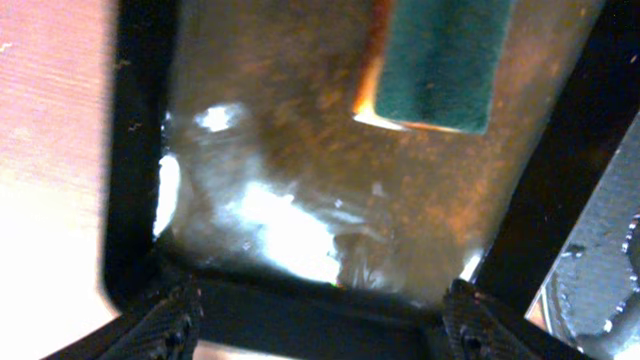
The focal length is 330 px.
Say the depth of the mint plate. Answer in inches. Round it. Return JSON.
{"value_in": null}
Locate the small rectangular black tray and estimate the distance from the camera (inches). Return JSON.
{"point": [141, 150], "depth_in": 6}
Give a pixel on a green sponge, and its distance along the optical axis in inches. Return JSON.
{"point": [440, 64], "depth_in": 5}
I need to know if the spot at (611, 266) is closer than 10 in to the camera. Return JSON.
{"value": true}
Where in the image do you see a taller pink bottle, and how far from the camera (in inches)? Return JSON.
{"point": null, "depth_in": null}
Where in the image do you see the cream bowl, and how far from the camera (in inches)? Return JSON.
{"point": null, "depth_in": null}
Depth estimate for the spot at (94, 40), please. Answer in inches. Round it. Return JSON.
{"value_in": 6}
